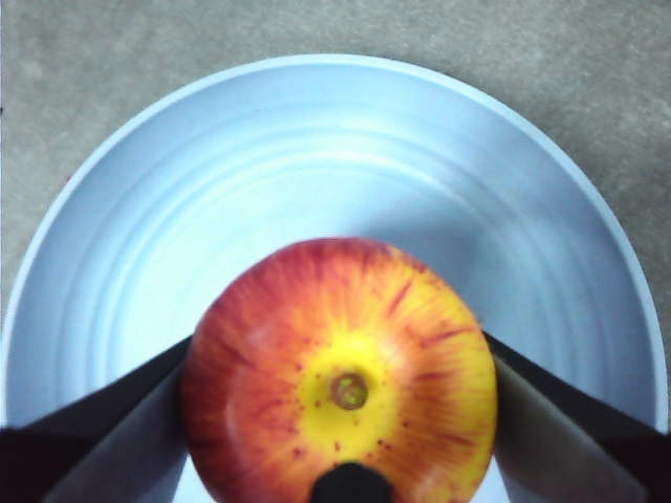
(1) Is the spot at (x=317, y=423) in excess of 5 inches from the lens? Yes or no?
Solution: No.
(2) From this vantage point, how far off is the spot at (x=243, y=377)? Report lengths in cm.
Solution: 8.9 centimetres.
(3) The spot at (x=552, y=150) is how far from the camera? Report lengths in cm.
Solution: 14.6 centimetres.
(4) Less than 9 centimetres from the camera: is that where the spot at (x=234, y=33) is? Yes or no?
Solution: No.
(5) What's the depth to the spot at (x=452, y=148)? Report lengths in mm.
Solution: 167 millimetres.
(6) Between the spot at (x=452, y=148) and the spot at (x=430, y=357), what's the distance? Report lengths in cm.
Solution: 9.7 centimetres.
